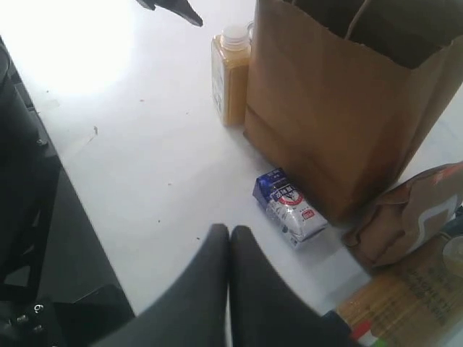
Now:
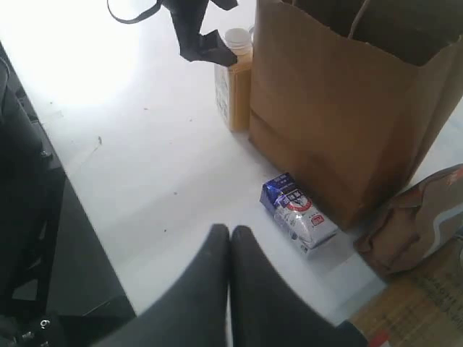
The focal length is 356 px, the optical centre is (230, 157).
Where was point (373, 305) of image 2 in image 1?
[358, 297]
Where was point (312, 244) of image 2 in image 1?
[302, 237]
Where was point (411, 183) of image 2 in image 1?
[399, 182]
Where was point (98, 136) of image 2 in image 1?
[94, 126]
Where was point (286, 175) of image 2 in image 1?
[279, 170]
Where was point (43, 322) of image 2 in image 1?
[36, 307]
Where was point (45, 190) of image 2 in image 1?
[39, 178]
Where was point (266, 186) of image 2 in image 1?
[259, 180]
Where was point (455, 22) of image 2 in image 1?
[447, 27]
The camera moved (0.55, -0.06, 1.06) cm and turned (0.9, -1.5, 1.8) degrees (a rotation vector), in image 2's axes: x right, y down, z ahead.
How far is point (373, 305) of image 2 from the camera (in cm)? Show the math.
In image 1: (358, 297)
Lens distortion: small
Corrected for the turn = (358, 297) rotated by (-0.9, 1.5, -1.8) degrees = (374, 301)
Shift in y = 301 − 305 = -4 px, too small to triangulate
Estimated depth ≈ 40.1 cm
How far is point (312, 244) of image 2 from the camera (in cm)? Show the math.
In image 1: (302, 237)
Lens distortion: small
Corrected for the turn = (302, 237) rotated by (-0.9, 1.5, -1.8) degrees = (315, 241)
Shift in x = 315 − 312 = 3 px, too small to triangulate
Estimated depth ≈ 42.6 cm
